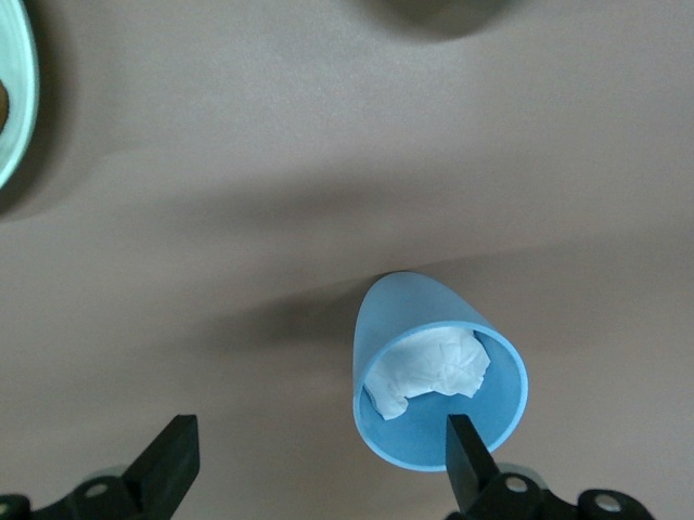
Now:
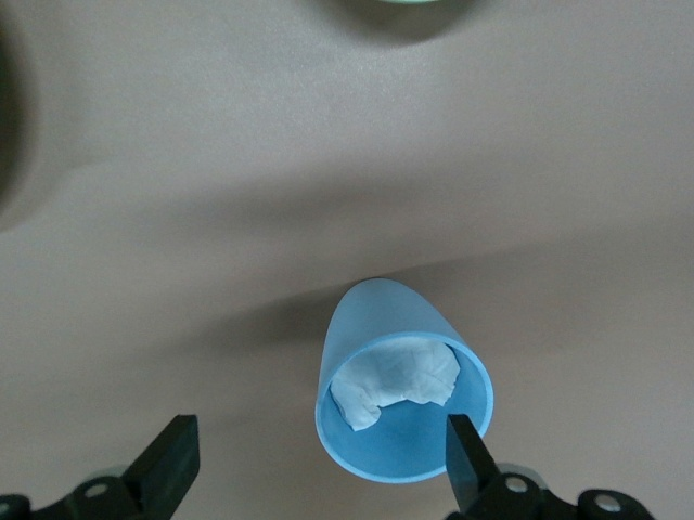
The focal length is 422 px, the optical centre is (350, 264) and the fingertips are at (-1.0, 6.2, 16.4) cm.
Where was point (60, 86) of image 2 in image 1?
[99, 71]
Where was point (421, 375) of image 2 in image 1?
[448, 367]
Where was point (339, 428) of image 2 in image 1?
[372, 417]
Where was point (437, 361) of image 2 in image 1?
[465, 353]
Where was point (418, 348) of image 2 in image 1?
[446, 340]
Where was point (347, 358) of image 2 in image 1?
[379, 349]
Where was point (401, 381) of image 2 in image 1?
[429, 373]
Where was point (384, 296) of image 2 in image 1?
[412, 288]
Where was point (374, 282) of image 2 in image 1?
[400, 275]
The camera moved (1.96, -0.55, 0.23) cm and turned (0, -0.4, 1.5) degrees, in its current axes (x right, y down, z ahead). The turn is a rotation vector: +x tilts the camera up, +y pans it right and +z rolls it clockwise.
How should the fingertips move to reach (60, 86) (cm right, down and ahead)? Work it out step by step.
Match in image 1: (99, 71)
Lens distortion: small
Without the rotation = (99, 71) rotated by (0, 0.4, -1.5) degrees = (98, 78)
Disparity in x = 98 - 60 = 38 px
Pixels from centre = 98 - 350 = -252 px
Depth = (focal length · move right - pixels from centre · move ahead) / disparity = (422 · 1.96 - (-252) · 0.23) / 38 = (827.12 - (-57.96)) / 38 = 885.08 / 38 = 23.3 cm
Right of the camera ≈ -16.2 cm
Down from the camera ≈ -10.0 cm
From the fingertips = (right, down, depth) - fingertips = (-16.2, -10.0, 23.3) - (-1.0, 6.2, 16.4) = (-15.2, -16.2, 6.9) cm
Between the fingers? no
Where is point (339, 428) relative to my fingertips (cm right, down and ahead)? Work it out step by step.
Match in image 1: (372, 417)
Lens distortion: small
Without the rotation = (372, 417) rotated by (0, 0.4, -1.5) degrees = (379, 416)
Disparity in x = 379 - 339 = 40 px
Pixels from centre = 379 - 350 = 29 px
Depth = (focal length · move right - pixels from centre · move ahead) / disparity = (422 · 1.96 - 29 · 0.23) / 40 = (827.12 - 6.67) / 40 = 820.45 / 40 = 20.5 cm
Right of the camera = (x - centre x) · depth / focal length = (339 - 350) · 20.5 / 422 = -0.5 cm
Down from the camera = (y - centre y) · depth / focal length = (428 - 264) · 20.5 / 422 = 8.0 cm
From the fingertips = (right, down, depth) - fingertips = (-0.5, 8.0, 20.5) - (-1.0, 6.2, 16.4) = (0.5, 1.8, 4.1) cm
Between the fingers? no
